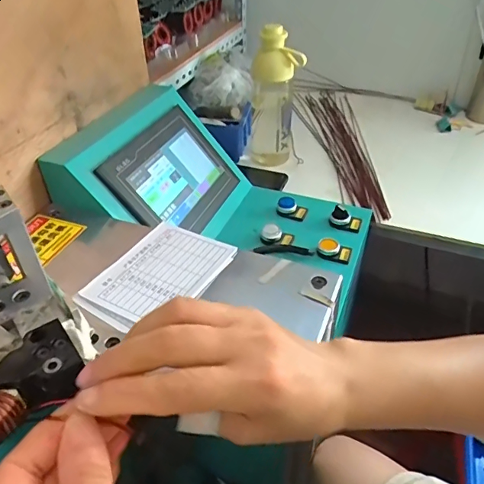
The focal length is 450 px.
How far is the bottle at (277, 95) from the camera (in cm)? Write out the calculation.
Edges: (282, 25), (257, 164)
Physical size ≈ 24.2 cm
Size in pixels = √((282 - 257)² + (164 - 25)²) = 141 px
Depth = focal length × physical size / size in pixels = 450 × 24.2 / 141 = 77.2 cm
